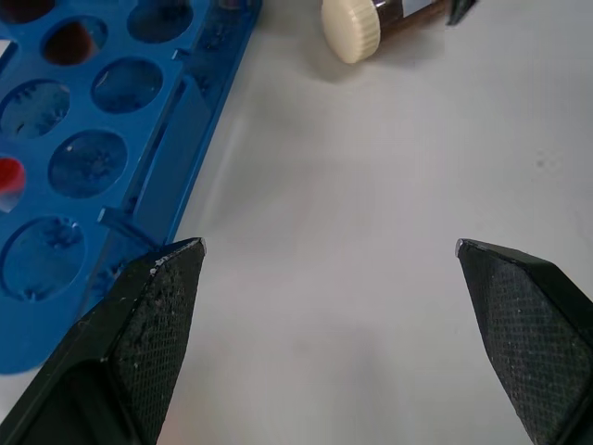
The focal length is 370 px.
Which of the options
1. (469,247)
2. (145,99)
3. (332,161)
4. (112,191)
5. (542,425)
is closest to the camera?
(542,425)

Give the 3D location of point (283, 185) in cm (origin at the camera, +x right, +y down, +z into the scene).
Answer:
(-0.5, -1.7, 16.4)

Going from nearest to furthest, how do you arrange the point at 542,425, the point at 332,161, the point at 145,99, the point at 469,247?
the point at 542,425 < the point at 469,247 < the point at 145,99 < the point at 332,161

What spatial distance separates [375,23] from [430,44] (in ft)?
0.127

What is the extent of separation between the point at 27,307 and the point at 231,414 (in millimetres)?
73

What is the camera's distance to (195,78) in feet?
0.501

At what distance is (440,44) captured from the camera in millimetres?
189

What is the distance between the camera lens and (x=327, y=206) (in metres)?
0.159

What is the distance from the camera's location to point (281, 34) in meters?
0.198

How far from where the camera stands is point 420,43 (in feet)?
0.624

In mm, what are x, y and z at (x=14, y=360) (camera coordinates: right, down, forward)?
(-78, 38, 99)

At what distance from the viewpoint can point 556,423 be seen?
63mm

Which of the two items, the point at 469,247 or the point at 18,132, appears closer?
the point at 469,247

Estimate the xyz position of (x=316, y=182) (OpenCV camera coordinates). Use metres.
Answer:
(0.009, -0.019, 0.164)

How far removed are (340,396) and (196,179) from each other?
0.109 metres

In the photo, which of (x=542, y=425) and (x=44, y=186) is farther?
(x=44, y=186)

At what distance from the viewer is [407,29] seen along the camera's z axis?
0.192m

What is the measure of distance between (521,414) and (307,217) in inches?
4.01

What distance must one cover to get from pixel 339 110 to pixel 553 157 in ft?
0.325

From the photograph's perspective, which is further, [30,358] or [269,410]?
[269,410]

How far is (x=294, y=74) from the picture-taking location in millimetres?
188

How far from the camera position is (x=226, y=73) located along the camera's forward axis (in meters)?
0.180

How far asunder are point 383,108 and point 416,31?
55 mm
